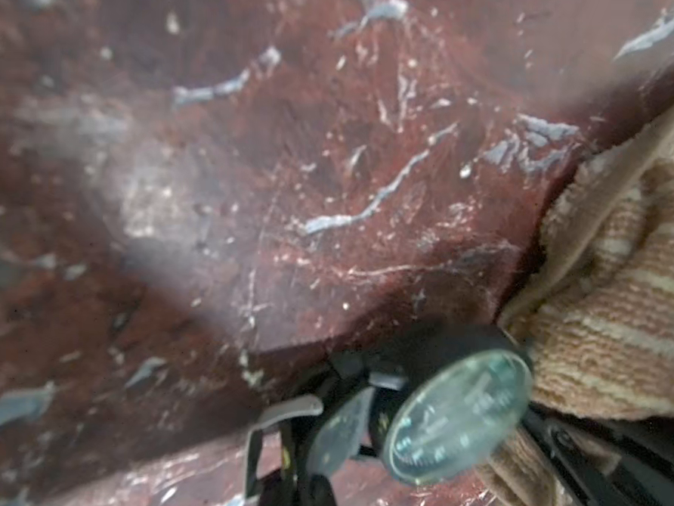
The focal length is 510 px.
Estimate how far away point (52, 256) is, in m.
0.065
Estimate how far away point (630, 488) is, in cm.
12.7
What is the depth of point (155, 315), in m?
0.079
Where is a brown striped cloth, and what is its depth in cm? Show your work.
Location: (646, 315)
Edges: (635, 418), (664, 113)
Apparent size = sqrt((664 - 635)^2 + (418 - 113)^2) = 306 px
Physical size ≈ 7.5 cm
Distance from the camera = focal length * physical size / apparent size = 510 * 7.5 / 306 = 12.5 cm
